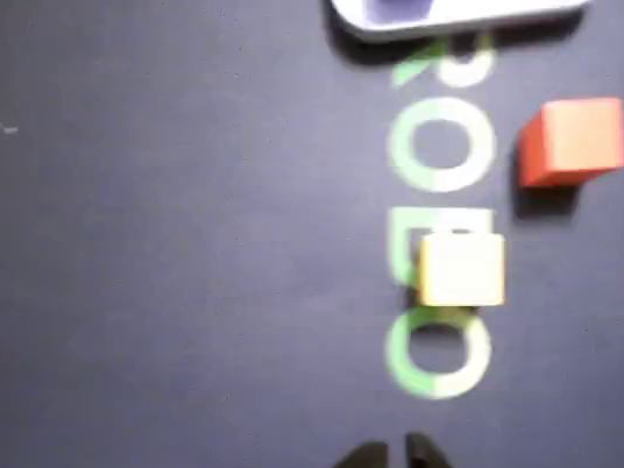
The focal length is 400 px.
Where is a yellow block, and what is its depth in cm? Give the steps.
Pixel: (462, 266)
Endpoints: (461, 234), (461, 306)
Size in pixels = 306 − 234 = 72 px
Actual size ≈ 2.7 cm
Distance from the camera = focal length × actual size ÷ size in pixels = 400 × 2.7 ÷ 72 = 15.0 cm
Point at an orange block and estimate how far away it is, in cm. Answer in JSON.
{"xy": [573, 143], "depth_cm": 14.4}
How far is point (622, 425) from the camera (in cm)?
17.0
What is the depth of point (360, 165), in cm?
16.9
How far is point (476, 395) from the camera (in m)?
0.171
